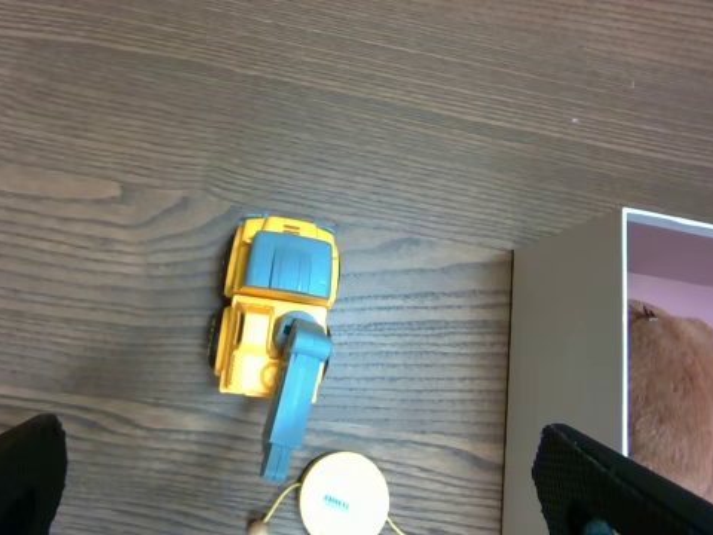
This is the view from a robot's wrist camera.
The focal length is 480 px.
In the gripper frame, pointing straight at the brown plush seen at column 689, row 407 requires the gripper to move down.
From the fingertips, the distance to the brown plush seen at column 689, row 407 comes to 0.22 m.
